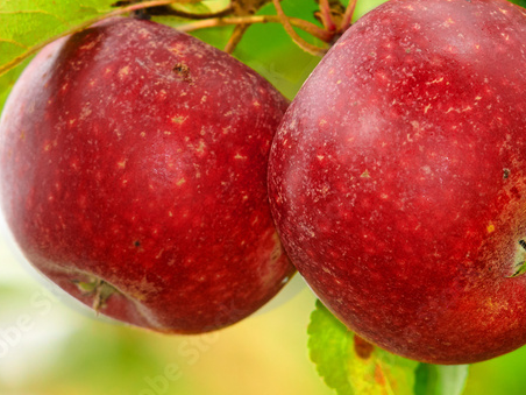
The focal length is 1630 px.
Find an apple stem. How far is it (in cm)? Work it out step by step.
Position in the image: (250, 22)
Endpoints: (177, 26), (325, 48)
Size in pixels = sqrt((325 - 177)^2 + (48 - 26)^2) = 150 px
Physical size: about 3.1 cm
Depth = focal length * physical size / size in pixels = 1630 * 3.1 / 150 = 33.7 cm
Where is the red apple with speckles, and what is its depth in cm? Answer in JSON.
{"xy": [450, 175], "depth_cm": 29.6}
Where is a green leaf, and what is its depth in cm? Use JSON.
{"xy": [1, 40], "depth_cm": 31.3}
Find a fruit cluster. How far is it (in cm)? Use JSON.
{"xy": [324, 181], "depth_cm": 30.0}
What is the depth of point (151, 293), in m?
0.331
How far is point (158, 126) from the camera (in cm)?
32.0
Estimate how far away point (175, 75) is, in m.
0.324
